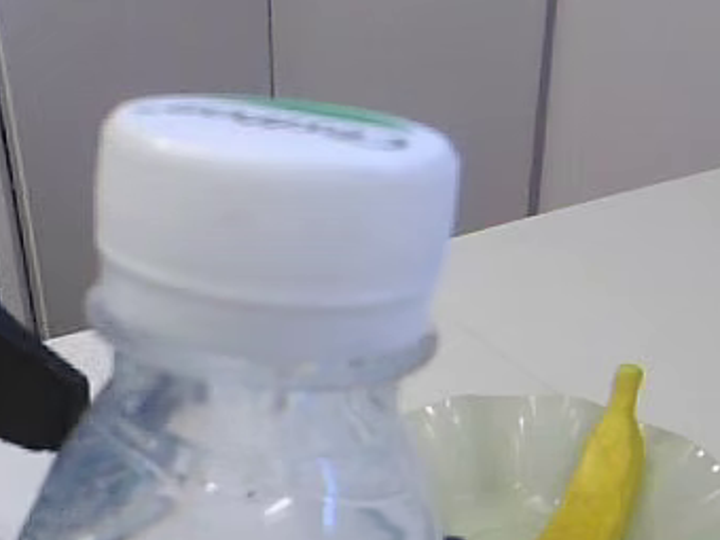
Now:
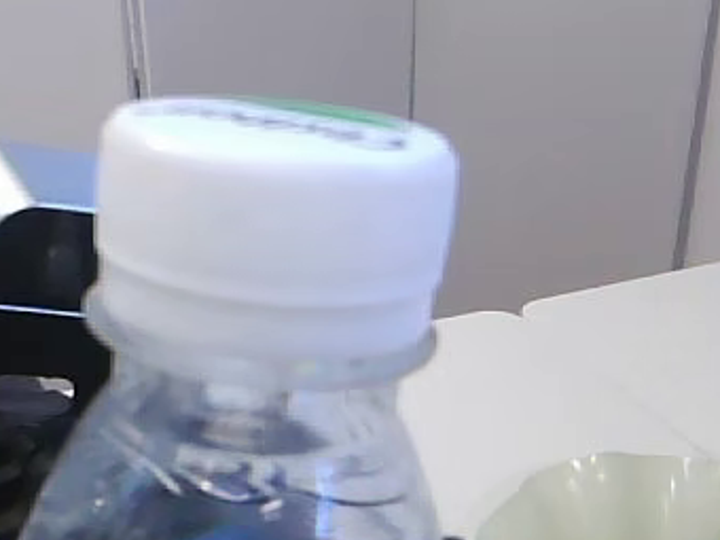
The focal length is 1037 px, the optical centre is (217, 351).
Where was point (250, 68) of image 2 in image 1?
[104, 32]
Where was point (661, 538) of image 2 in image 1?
[514, 475]
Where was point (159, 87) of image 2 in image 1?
[11, 53]
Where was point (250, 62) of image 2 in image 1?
[104, 25]
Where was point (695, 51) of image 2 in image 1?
[537, 5]
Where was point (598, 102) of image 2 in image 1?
[448, 57]
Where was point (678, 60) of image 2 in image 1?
[521, 13]
